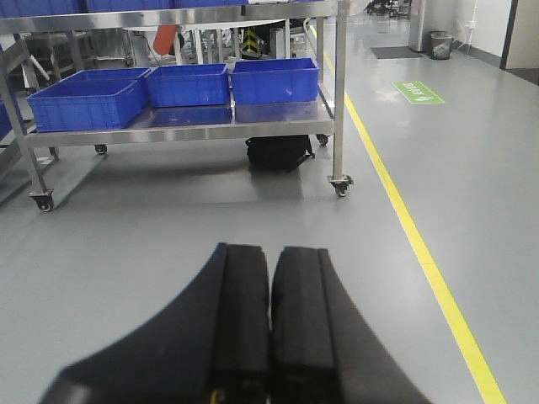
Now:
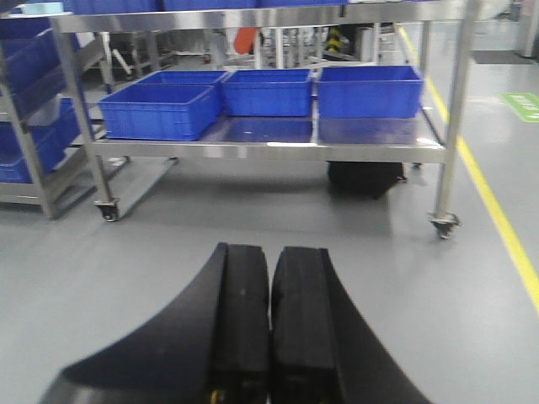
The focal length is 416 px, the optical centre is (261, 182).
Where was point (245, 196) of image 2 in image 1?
[178, 182]
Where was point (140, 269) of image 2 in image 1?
[82, 252]
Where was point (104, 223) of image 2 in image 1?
[39, 214]
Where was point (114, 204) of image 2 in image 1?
[49, 195]
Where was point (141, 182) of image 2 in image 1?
[72, 177]
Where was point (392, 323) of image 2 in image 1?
hidden
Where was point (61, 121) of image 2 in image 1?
out of view
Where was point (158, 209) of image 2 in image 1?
[94, 200]
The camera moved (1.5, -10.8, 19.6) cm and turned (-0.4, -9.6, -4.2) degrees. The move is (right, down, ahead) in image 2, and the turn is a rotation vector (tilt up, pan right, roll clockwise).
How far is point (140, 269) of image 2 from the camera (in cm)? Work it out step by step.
In image 1: (82, 252)
Lens distortion: small
Corrected for the turn = (82, 252) rotated by (0.4, 9.6, 4.2) degrees = (156, 235)
Shift in y = 235 − 269 = -34 px
Pixels from centre = 235 − 182 = 53 px
Depth = (focal length × move down − pixels from centre × move ahead) ÷ shift = (416 × (-10.8) − 53 × 19.6) ÷ (-34) = (-4492.8 − 1038.8) ÷ (-34) = -5531.6 ÷ (-34) = 162.7 cm
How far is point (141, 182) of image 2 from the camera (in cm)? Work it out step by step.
In image 1: (72, 177)
Lens distortion: small
Corrected for the turn = (72, 177) rotated by (0.4, 9.6, 4.2) degrees = (152, 164)
Shift in y = 164 − 182 = -18 px
Pixels from centre = 164 − 182 = -18 px
Depth = (focal length × move down − pixels from centre × move ahead) ÷ shift = (416 × (-10.8) − (-18) × 19.6) ÷ (-18) = (-4492.8 − (-352.8)) ÷ (-18) = -4140 ÷ (-18) = 230.0 cm
